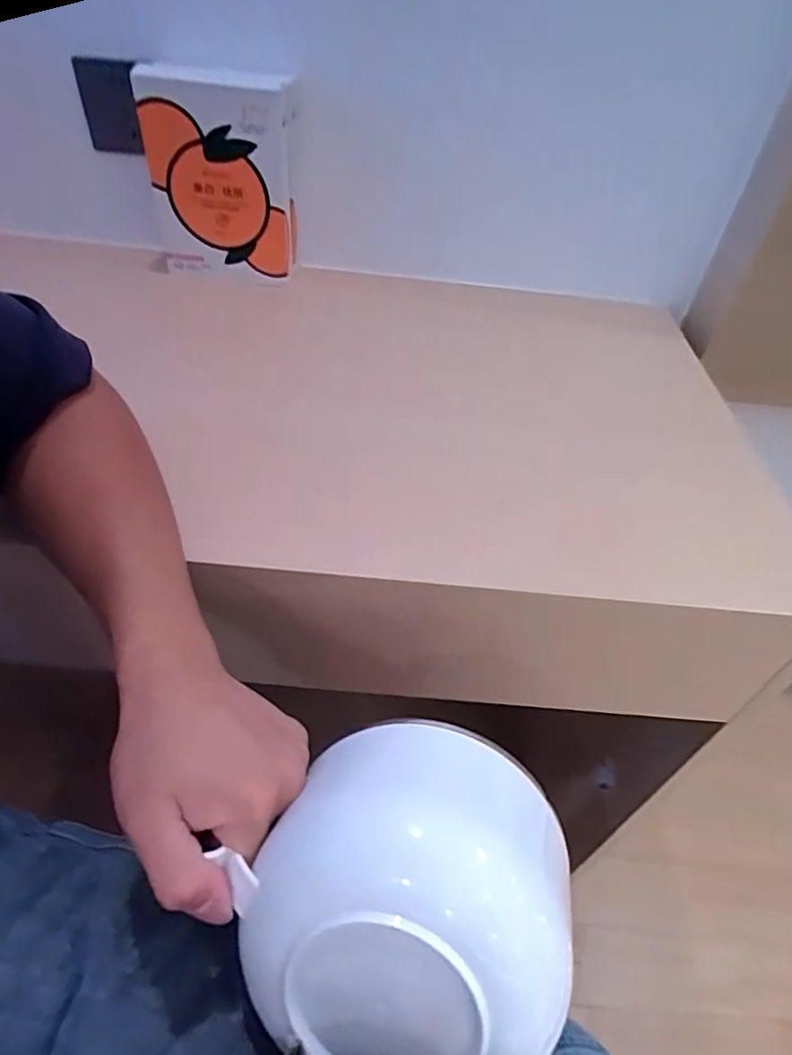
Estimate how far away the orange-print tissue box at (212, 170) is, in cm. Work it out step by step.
Edge pixels: (211, 71), (211, 266)
Real span ≈ 20.2 cm
Apparent span = 266 - 71 = 195 px
Focal length ≈ 600 px
Distance = focal length * real span / apparent span = 600 * 20.2 / 195 = 62.2 cm
